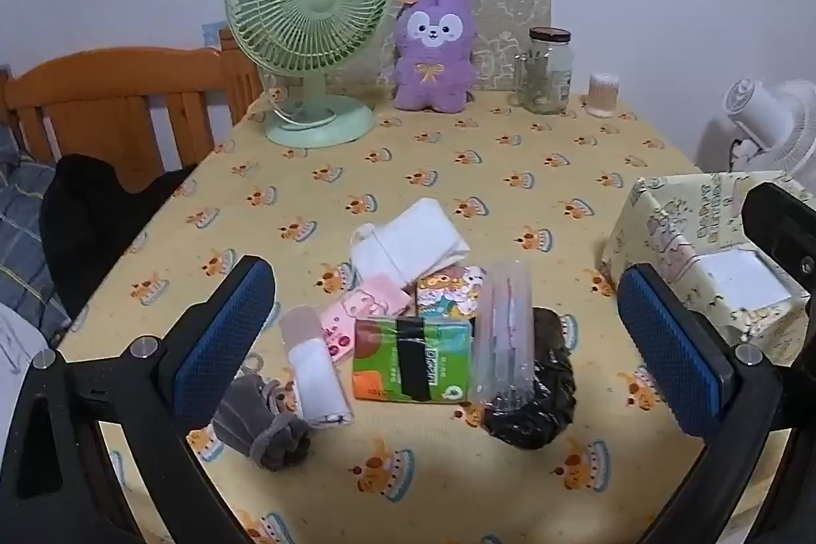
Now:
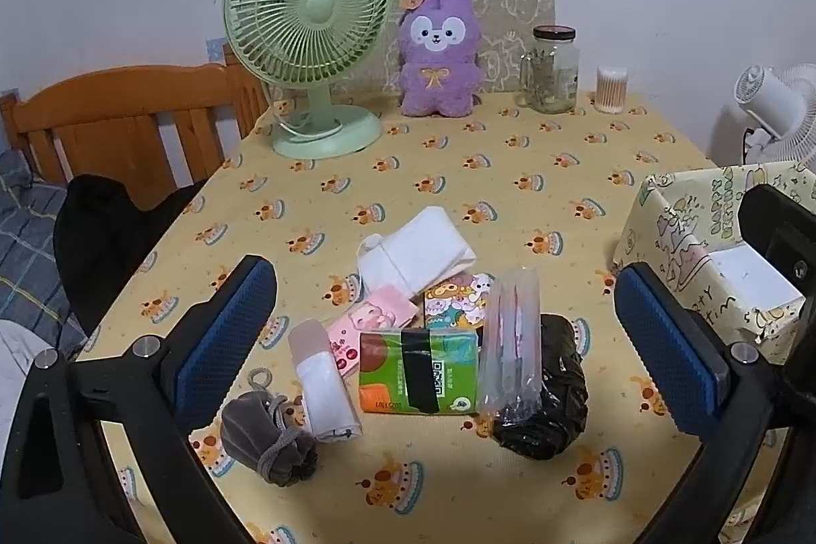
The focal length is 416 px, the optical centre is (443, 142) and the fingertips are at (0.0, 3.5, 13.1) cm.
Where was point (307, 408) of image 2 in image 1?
[299, 394]
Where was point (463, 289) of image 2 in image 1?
[455, 281]
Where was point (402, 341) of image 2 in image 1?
[397, 328]
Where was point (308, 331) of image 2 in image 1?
[300, 318]
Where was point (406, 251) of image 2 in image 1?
[400, 241]
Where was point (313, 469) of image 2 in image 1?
[305, 454]
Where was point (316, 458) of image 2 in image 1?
[308, 444]
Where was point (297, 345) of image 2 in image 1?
[288, 331]
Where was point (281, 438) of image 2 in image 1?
[275, 423]
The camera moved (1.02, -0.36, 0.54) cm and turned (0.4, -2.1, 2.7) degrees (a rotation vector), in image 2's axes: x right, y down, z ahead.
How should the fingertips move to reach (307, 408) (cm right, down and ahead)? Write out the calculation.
In image 1: (299, 394)
Lens distortion: too large to triangulate
Estimated depth ≈ 21.3 cm
Right of the camera ≈ -8.6 cm
Down from the camera ≈ 16.9 cm
From the fingertips = (right, down, depth) - fingertips = (-8.6, 16.9, 21.3) - (0.0, 3.5, 13.1) = (-8.6, 13.4, 8.2) cm
Between the fingers? no
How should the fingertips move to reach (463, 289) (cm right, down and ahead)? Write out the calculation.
In image 1: (455, 281)
Lens distortion: small
With the camera's turn undone = (455, 281) rotated by (-0.4, 2.1, -2.7) degrees = (477, 283)
Disparity in x = 477 - 463 = 14 px
Pixels from centre = 477 - 443 = 34 px
Depth = (focal length · move right - pixels from centre · move ahead) / disparity = (416 · 1.02 - 34 · 0.54) / 14 = (424.32 - 18.36) / 14 = 405.96 / 14 = 29.0 cm
Right of the camera ≈ 1.4 cm
Down from the camera ≈ 10.8 cm
From the fingertips = (right, down, depth) - fingertips = (1.4, 10.8, 29.0) - (0.0, 3.5, 13.1) = (1.4, 7.3, 15.9) cm
Between the fingers? no
